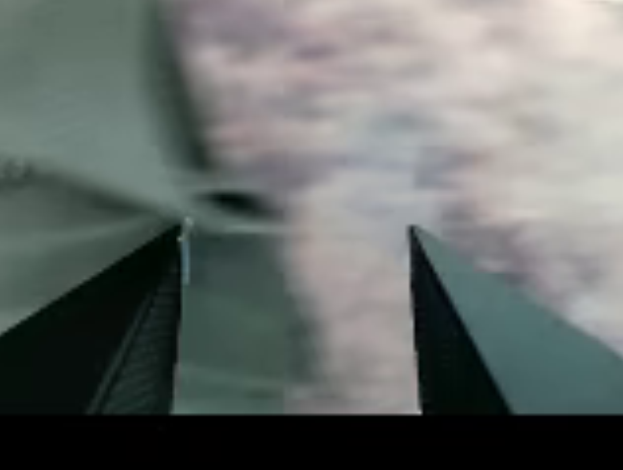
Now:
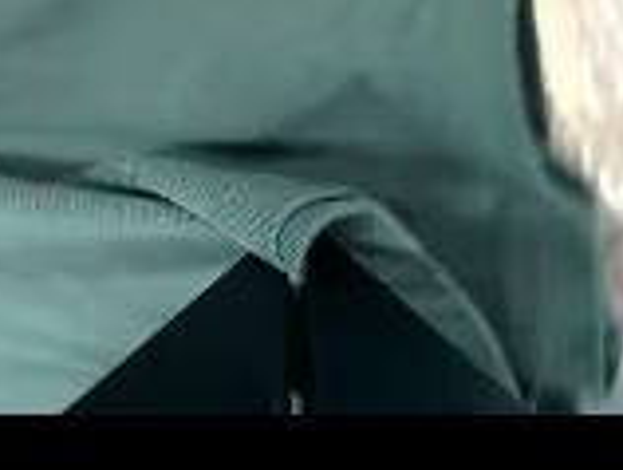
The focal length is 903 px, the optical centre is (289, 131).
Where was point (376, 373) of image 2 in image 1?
on the gripper
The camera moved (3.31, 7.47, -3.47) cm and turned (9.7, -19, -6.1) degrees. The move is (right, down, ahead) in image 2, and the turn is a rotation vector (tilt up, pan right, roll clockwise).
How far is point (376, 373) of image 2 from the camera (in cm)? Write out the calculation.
In image 1: it moves with the camera, so can't triangulate
Depth by eye: about 13.0 cm
